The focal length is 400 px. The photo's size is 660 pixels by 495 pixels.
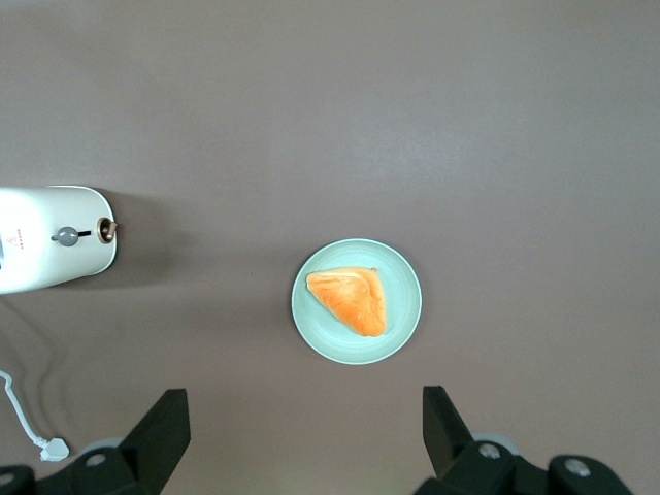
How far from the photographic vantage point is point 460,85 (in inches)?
23.16

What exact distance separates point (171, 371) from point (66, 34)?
53.6 centimetres

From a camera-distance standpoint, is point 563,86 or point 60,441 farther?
point 60,441

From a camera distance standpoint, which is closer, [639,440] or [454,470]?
[454,470]

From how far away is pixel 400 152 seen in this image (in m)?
0.600

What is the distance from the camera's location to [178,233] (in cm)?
61.6

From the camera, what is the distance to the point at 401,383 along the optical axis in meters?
0.647

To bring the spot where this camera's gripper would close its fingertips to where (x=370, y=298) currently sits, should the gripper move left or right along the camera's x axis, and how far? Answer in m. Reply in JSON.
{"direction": "right", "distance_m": 0.064}

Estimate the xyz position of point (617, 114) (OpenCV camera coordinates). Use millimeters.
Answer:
(426, -202, 593)

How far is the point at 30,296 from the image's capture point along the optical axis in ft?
2.066

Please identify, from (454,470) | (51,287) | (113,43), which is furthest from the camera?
(51,287)

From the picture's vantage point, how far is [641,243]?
2.027 feet

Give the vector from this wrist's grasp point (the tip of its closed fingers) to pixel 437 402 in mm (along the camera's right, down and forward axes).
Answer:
(42, -5, -30)

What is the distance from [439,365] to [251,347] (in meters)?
0.307

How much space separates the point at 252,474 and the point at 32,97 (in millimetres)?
691

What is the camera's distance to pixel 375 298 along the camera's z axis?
60.4cm

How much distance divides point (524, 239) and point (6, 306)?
829 millimetres

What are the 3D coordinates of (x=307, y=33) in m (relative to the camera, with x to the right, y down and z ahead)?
(-0.039, -0.316, 0.579)

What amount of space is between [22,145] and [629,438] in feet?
3.551

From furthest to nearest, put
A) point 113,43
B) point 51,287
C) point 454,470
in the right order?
point 51,287 > point 113,43 > point 454,470

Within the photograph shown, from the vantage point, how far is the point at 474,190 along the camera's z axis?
608 mm

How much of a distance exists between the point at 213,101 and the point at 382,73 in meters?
0.254

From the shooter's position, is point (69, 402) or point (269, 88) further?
point (69, 402)

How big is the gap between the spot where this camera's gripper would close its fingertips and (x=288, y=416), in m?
0.551

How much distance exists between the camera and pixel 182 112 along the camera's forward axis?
593 millimetres

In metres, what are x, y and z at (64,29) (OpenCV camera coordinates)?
(-0.397, -0.322, 0.578)

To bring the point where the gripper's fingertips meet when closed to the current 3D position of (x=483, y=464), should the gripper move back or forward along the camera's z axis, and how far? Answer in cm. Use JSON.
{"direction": "back", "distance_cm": 6.5}
